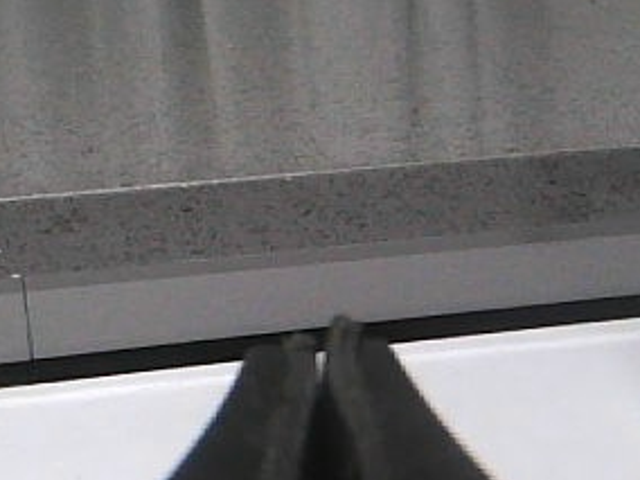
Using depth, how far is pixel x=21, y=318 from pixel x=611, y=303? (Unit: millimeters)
approx 297 millimeters
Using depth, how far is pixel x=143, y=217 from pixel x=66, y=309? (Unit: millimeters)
approx 64 millimeters
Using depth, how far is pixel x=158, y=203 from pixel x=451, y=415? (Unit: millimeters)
approx 163 millimeters
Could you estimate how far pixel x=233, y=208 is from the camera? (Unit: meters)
Its depth is about 0.514 meters.
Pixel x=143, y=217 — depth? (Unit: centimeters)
About 50.9 centimeters.
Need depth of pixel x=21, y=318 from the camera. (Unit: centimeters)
Estimated at 53.5 centimeters.
